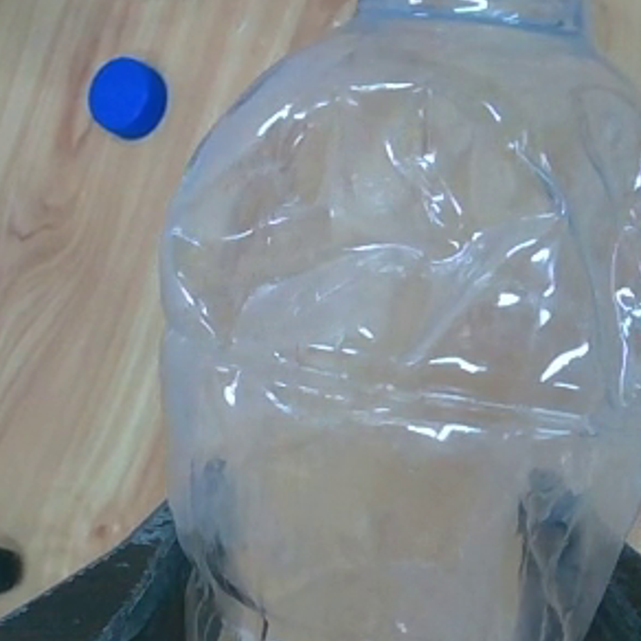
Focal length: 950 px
Q1. Does the blue cap at pixel x=126, y=84 fail to be farther from the camera than the bottle at pixel x=424, y=235?
A1. no

Q2. If a depth cutoff kept only the closer of the blue cap at pixel x=126, y=84 and the bottle at pixel x=424, y=235, would the blue cap at pixel x=126, y=84 be cut out?
A2. yes

Q3. Dragging a cursor across the photo from the left edge to the right edge, which would it pass first, the blue cap at pixel x=126, y=84 or the bottle at pixel x=424, y=235?
A3. the blue cap

